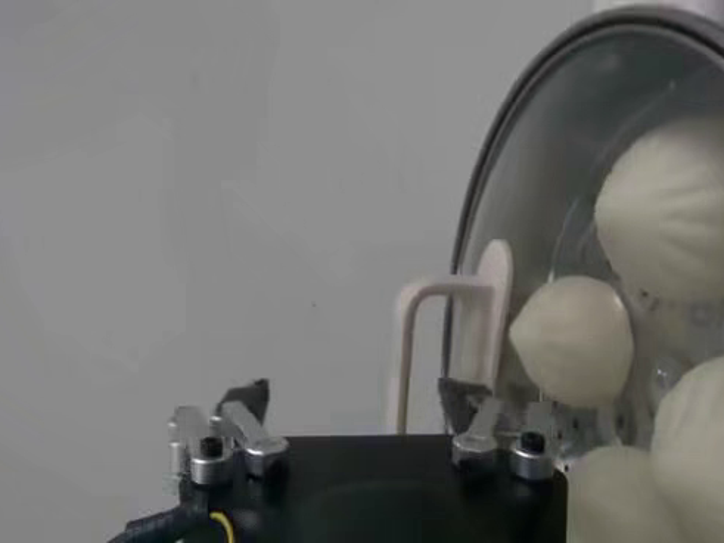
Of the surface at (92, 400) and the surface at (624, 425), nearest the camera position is the surface at (624, 425).
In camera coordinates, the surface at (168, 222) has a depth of 50.2 cm.
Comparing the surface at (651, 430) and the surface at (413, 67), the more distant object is the surface at (413, 67).
